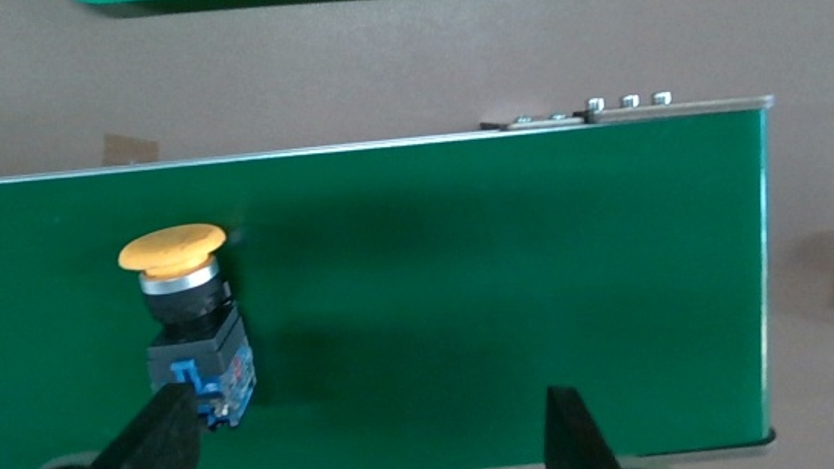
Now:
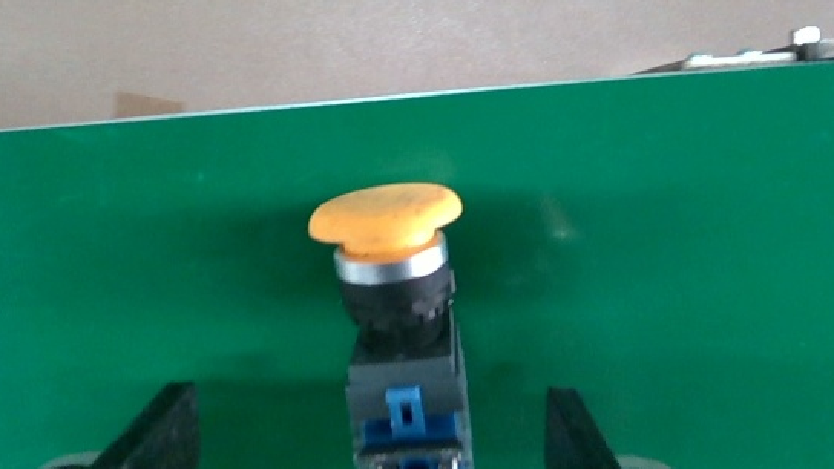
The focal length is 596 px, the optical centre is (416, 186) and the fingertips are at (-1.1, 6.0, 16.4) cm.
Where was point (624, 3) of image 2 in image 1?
[493, 64]
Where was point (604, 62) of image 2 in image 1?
[479, 107]
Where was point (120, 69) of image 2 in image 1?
[106, 116]
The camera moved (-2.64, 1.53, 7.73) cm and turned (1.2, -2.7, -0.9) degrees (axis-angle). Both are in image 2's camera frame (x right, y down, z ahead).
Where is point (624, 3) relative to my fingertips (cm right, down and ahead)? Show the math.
Same point in image 1: (493, 64)
Lens distortion: small
Corrected for the turn = (493, 64) rotated by (-1.2, 2.7, 0.9) degrees = (523, 78)
Disparity in x = 523 - 624 = -101 px
Pixels from centre = 523 - 416 = 107 px
Depth = (focal length * move right - pixels from centre * move ahead) / disparity = (596 * (-2.64) - 107 * 7.73) / (-101) = (-1573.44 - 827.11) / (-101) = -2400.55 / (-101) = 23.8 cm
Right of the camera = (x - centre x) * depth / focal length = (624 - 416) * 23.8 / 596 = 8.3 cm
Down from the camera = (y - centre y) * depth / focal length = (3 - 186) * 23.8 / 596 = -7.3 cm
Offset = (right, down, depth) - fingertips = (8.3, -7.3, 23.8) - (-1.1, 6.0, 16.4) = (9.4, -13.3, 7.4) cm
Between the fingers? no
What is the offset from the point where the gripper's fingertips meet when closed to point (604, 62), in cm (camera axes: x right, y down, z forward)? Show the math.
Same point in image 1: (479, 107)
Lens distortion: small
Corrected for the turn = (479, 107) rotated by (-1.2, 2.7, 0.9) degrees = (509, 120)
Disparity in x = 509 - 604 = -95 px
Pixels from centre = 509 - 416 = 93 px
Depth = (focal length * move right - pixels from centre * move ahead) / disparity = (596 * (-2.64) - 93 * 7.73) / (-95) = (-1573.44 - 718.89) / (-95) = -2292.33 / (-95) = 24.1 cm
Right of the camera = (x - centre x) * depth / focal length = (604 - 416) * 24.1 / 596 = 7.6 cm
Down from the camera = (y - centre y) * depth / focal length = (62 - 186) * 24.1 / 596 = -5.0 cm
Offset = (right, down, depth) - fingertips = (7.6, -5.0, 24.1) - (-1.1, 6.0, 16.4) = (8.7, -11.0, 7.7) cm
Between the fingers? no
